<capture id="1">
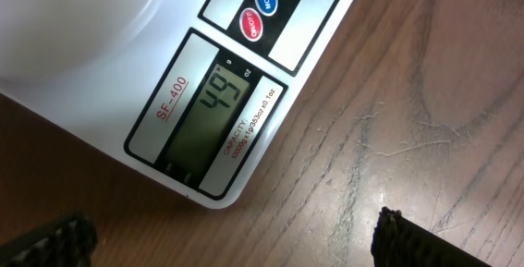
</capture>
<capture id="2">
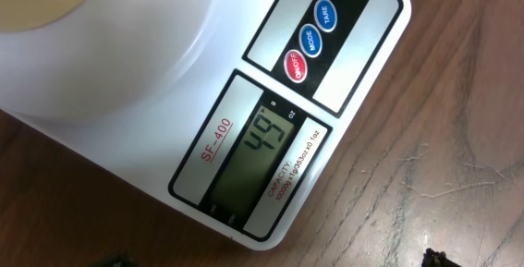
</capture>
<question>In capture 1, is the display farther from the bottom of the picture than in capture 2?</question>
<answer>yes</answer>
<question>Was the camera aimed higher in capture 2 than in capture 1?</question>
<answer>yes</answer>
